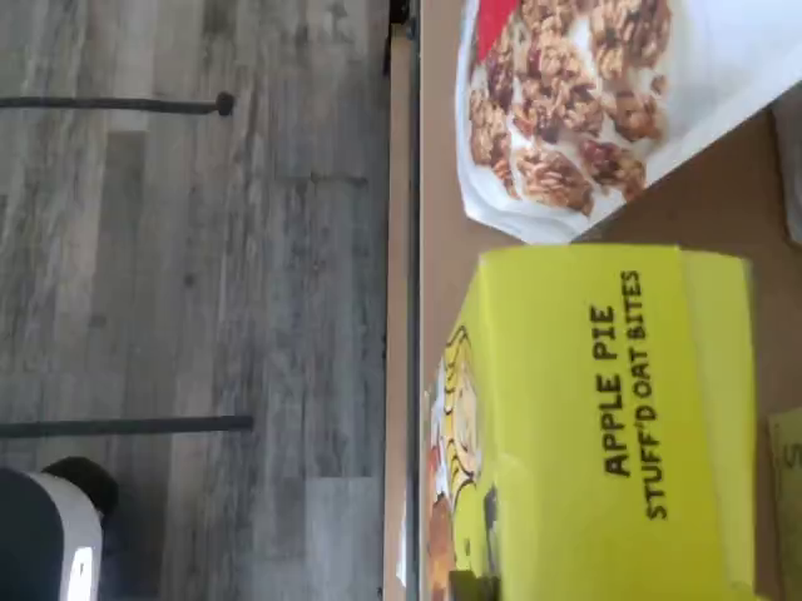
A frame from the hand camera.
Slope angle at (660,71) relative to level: 79 degrees
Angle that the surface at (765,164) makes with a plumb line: 90 degrees
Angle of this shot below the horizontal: 73 degrees
